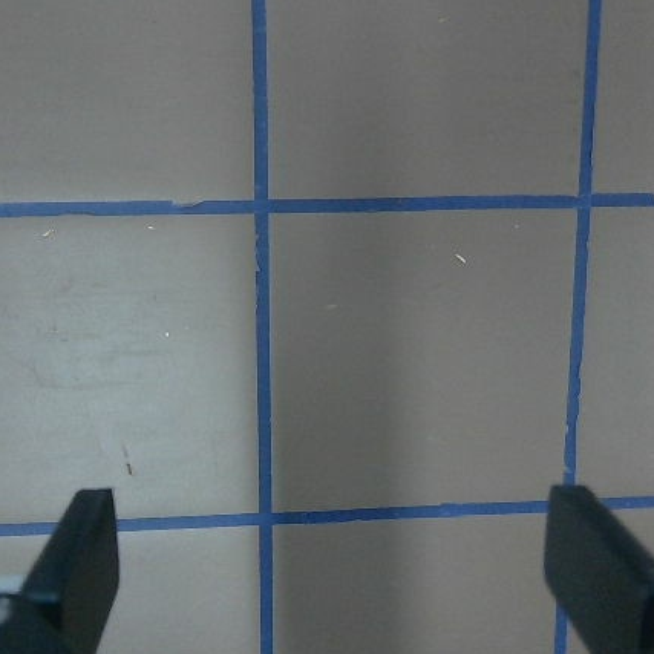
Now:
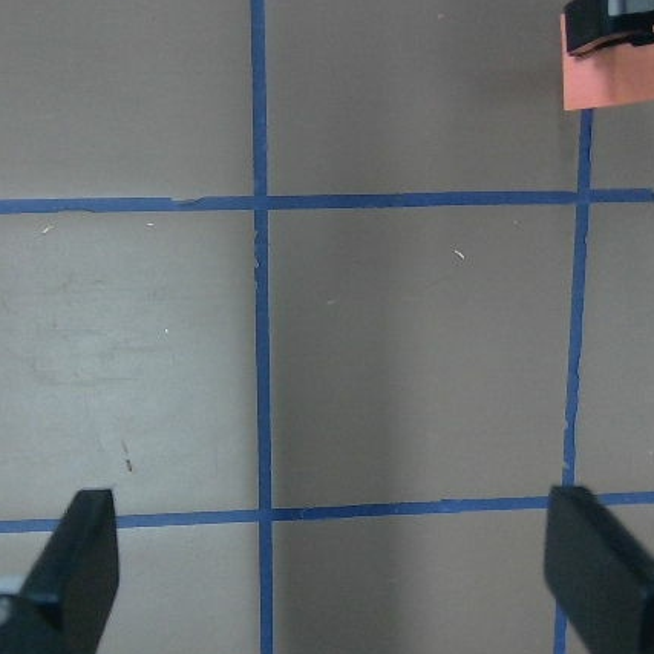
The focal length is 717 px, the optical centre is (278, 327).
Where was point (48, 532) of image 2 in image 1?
[47, 534]
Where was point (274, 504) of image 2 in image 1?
[275, 508]
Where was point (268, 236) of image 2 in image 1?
[269, 240]
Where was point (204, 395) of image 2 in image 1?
[204, 399]
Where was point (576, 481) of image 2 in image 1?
[577, 482]
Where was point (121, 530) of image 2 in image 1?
[122, 533]
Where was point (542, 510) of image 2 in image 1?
[543, 514]
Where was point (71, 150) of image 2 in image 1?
[72, 154]
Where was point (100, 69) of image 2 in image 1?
[101, 72]
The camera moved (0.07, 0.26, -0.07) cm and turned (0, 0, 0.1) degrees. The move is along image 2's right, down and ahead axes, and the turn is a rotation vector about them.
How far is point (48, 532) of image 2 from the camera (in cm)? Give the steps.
Match in image 1: (47, 534)
Lens distortion: small
Without the rotation = (47, 534) rotated by (0, 0, -0.1) degrees = (47, 534)
Disparity in y = 534 − 532 = 2 px, too small to triangulate
Estimated depth ≈ 54.4 cm
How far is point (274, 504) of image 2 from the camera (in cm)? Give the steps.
Match in image 1: (275, 508)
Lens distortion: small
Without the rotation = (275, 508) rotated by (0, 0, -0.1) degrees = (275, 508)
Disparity in y = 508 − 504 = 4 px, too small to triangulate
Estimated depth ≈ 55.2 cm
